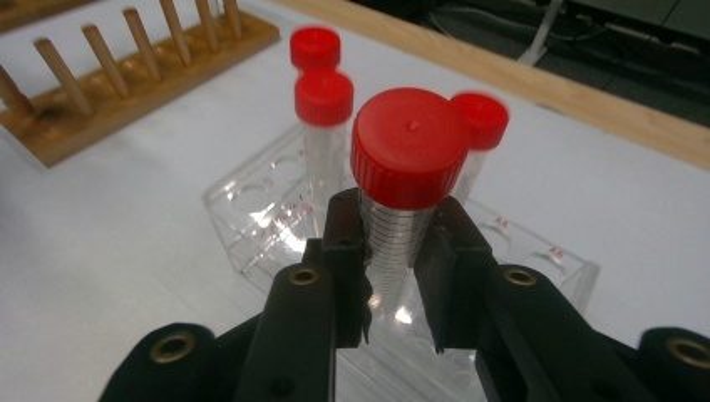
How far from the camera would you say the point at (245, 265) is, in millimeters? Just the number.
220

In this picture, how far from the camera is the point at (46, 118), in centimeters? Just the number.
27.3

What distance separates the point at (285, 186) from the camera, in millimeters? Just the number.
172

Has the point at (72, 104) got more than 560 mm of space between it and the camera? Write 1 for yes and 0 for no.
0

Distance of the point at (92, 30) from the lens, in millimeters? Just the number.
247

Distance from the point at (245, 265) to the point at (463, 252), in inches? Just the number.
6.9

